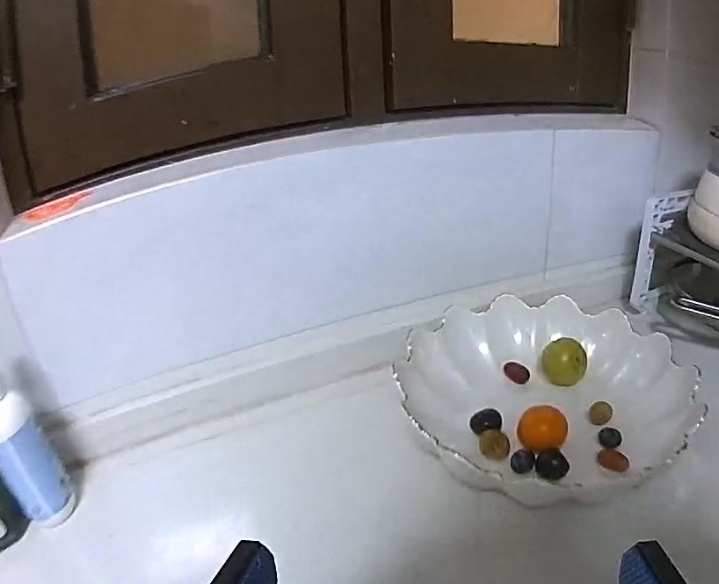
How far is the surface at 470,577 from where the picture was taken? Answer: 13.5 inches
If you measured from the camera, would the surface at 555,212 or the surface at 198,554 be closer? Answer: the surface at 198,554
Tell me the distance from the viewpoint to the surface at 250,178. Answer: 19.3 inches
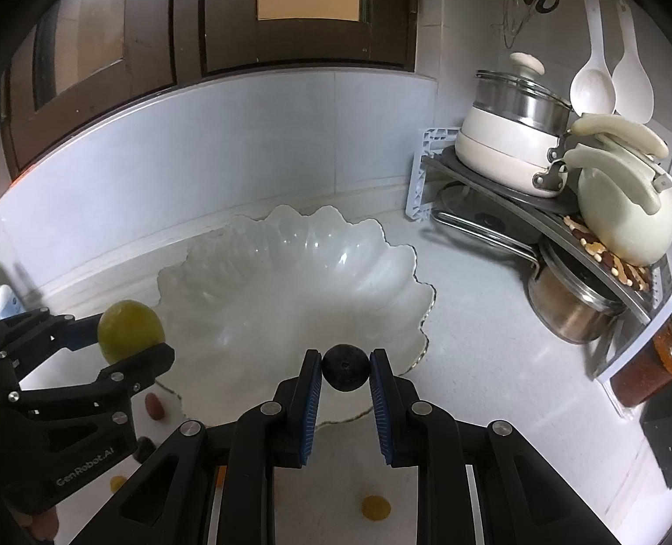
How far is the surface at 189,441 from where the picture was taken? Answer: 2.1 inches
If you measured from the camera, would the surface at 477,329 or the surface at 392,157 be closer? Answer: the surface at 477,329
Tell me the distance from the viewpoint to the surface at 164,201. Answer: 12.5 inches
